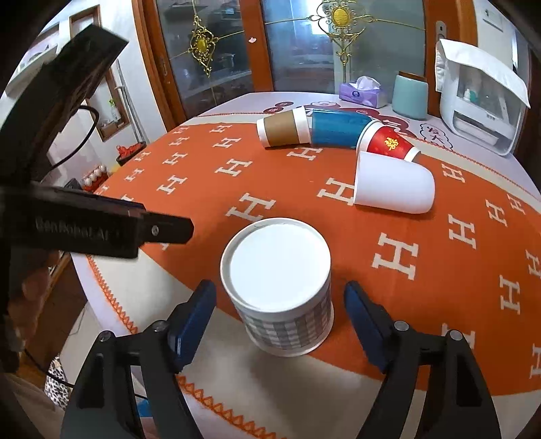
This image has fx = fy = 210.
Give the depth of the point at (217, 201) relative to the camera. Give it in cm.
27.8 cm
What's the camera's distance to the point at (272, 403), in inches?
4.6 in
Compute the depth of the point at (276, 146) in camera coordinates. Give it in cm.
36.3 cm
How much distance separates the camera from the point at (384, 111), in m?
0.495 m
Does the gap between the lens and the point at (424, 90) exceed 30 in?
no
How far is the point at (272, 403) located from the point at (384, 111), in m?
0.704 m
